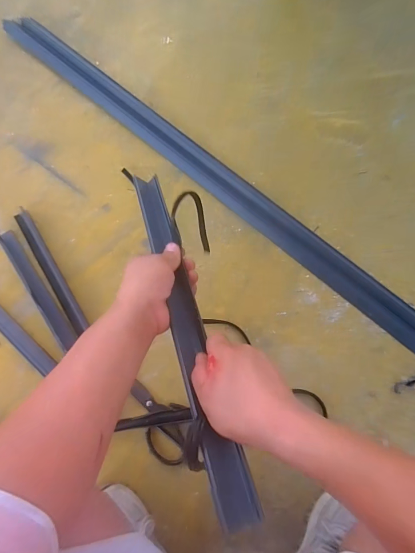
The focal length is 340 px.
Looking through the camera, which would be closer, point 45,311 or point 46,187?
point 45,311

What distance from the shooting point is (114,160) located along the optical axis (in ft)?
2.529

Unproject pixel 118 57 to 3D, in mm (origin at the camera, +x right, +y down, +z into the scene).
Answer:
(-221, -539, 833)

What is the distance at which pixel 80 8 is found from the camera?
85.0 cm

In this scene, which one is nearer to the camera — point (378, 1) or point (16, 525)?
point (16, 525)

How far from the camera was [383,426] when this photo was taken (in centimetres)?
65.0

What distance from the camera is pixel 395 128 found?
0.760 m

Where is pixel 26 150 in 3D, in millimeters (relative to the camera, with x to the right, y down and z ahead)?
(-423, -294, 789)

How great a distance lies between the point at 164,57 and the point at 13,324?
70.8 centimetres

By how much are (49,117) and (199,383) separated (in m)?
0.768

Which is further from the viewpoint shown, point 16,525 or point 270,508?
point 270,508

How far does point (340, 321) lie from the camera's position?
69.7cm

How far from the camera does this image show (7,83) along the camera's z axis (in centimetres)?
81.9

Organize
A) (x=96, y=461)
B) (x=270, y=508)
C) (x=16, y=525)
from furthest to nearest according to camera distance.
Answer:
(x=270, y=508)
(x=96, y=461)
(x=16, y=525)

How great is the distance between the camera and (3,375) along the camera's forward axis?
26.97 inches

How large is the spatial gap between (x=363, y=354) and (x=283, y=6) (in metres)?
0.878

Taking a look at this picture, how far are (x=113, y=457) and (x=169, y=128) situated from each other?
68.8 cm

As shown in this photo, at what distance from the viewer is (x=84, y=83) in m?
0.799

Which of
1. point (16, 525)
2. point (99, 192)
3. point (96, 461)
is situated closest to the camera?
point (16, 525)

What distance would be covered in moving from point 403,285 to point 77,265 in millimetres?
706

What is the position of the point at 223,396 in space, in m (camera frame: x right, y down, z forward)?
(0.014, 0.105, 0.295)

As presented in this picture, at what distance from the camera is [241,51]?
815mm

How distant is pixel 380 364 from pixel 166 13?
0.954m
